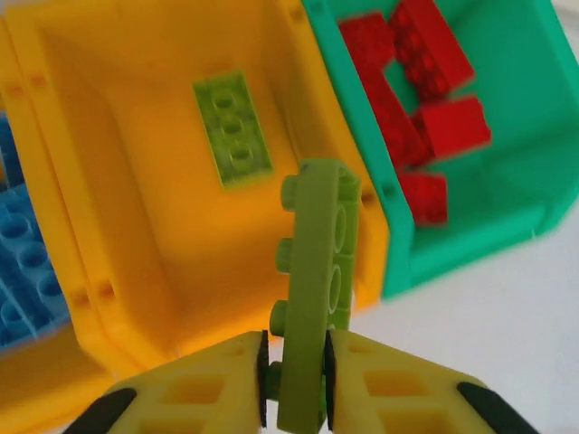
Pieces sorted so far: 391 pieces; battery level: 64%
Which of these two is further from the camera: point x=249, y=413, the green container at x=507, y=226? Answer in a sentence.

It's the green container at x=507, y=226.

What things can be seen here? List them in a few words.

Toy bricks, plastic bins, gripper fingers

Is point x=137, y=359 nearer to the point the photo was taken from than point x=411, y=99? True or false?

True.

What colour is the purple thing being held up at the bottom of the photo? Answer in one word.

Green

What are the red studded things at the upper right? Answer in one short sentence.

They are toy building bricks.

Point x=391, y=265 is it farther from camera than the flat lime green lego at x=313, y=298? True or false?

True.

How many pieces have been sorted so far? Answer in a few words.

391 pieces

